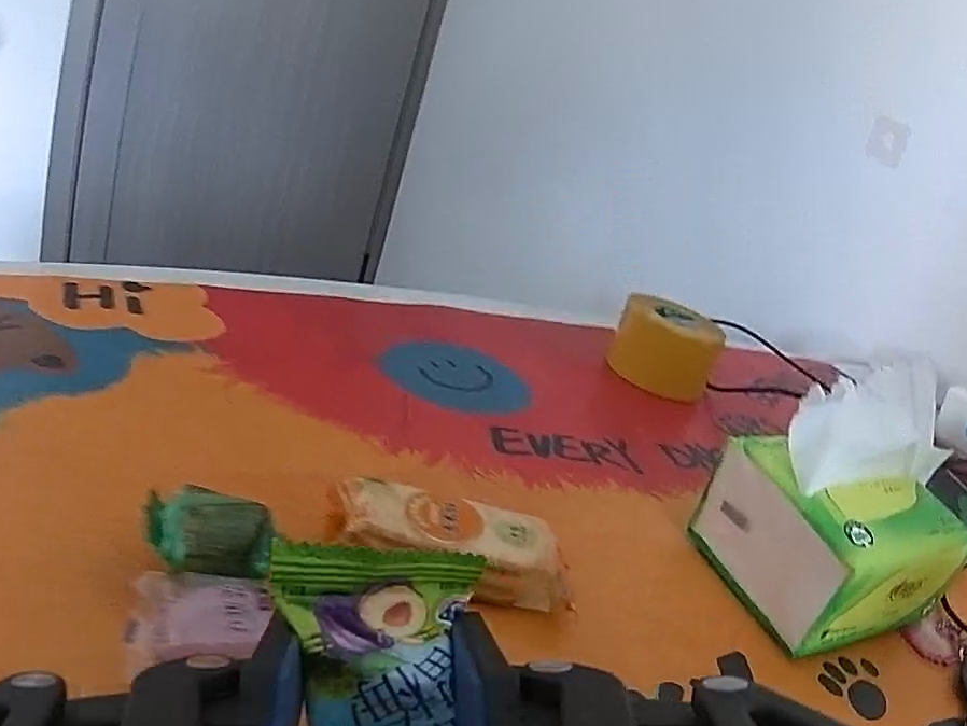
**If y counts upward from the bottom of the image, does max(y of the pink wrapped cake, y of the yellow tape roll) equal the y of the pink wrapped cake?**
No.

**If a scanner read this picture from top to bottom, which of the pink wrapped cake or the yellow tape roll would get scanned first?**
The yellow tape roll.

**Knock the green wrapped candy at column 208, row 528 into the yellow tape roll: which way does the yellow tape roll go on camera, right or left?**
Right.

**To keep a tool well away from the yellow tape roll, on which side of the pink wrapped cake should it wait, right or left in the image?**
Left.

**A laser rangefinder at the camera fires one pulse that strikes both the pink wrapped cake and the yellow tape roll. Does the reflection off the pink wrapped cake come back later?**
No.

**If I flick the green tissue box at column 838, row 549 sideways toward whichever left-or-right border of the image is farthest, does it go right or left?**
Left.

